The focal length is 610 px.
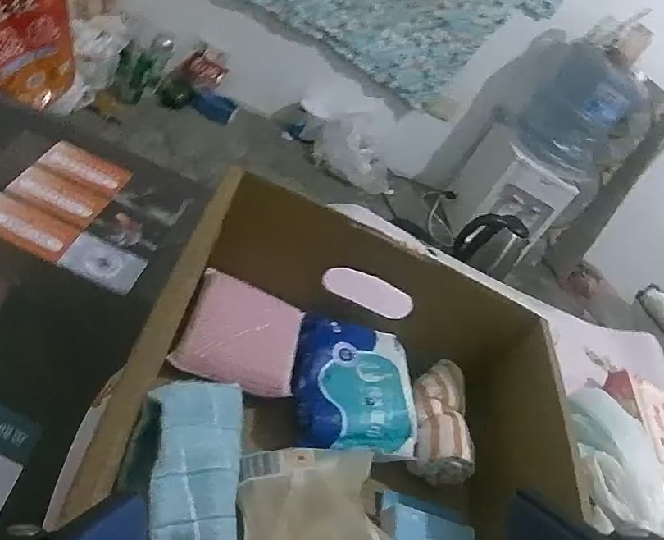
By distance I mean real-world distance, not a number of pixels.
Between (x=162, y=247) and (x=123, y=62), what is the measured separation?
1294 millimetres

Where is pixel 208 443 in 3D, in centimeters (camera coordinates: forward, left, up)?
(34.4, 7.3, -10.0)

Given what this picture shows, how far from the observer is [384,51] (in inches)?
74.14

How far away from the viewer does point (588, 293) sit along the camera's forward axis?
214.7 cm

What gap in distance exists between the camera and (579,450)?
390mm

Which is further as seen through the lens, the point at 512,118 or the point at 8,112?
the point at 512,118

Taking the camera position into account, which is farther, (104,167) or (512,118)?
(512,118)

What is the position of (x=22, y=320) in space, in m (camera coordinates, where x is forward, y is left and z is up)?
(0.449, 0.248, -0.034)

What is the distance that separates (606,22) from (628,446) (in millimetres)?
1698

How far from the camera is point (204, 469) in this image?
1.095 ft

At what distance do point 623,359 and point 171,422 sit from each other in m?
0.694

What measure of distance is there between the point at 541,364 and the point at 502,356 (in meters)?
0.056

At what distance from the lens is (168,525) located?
30.1 cm

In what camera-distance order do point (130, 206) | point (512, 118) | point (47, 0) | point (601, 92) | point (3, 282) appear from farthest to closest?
point (512, 118) → point (601, 92) → point (47, 0) → point (130, 206) → point (3, 282)

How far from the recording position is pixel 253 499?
35.1 cm

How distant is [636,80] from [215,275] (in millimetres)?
1657

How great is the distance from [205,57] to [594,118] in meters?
1.208

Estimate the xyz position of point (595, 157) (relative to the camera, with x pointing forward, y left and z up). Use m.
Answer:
(1.830, -0.840, 0.381)

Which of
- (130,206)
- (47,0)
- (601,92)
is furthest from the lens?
(601,92)

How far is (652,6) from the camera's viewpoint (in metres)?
1.706

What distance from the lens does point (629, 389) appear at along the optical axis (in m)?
0.660

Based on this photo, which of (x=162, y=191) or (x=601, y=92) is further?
(x=601, y=92)

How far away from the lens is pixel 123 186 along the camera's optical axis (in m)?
0.641
